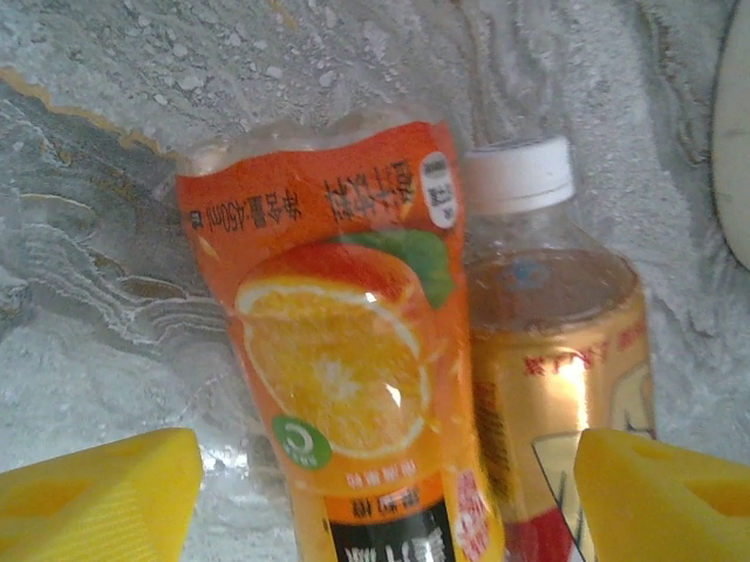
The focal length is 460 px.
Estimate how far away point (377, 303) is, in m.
0.09
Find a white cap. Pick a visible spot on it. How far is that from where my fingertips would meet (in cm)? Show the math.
Where the fingertips would meet: at (387, 454), depth: about 9.3 cm
White cap: at (522, 176), depth: about 12.2 cm
Forward = object depth - fingertip depth = 12.2 - 9.3 = 2.9 cm
Right of the fingertips: about 3.6 cm
Down from the fingertips: about -6.3 cm
Total distance = sqrt(forward^2 + right^2 + down^2) = sqrt(2.9^2 + 3.6^2 + (-6.3)^2) = 7.8 cm
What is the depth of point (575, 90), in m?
0.19
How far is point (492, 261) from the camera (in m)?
0.13
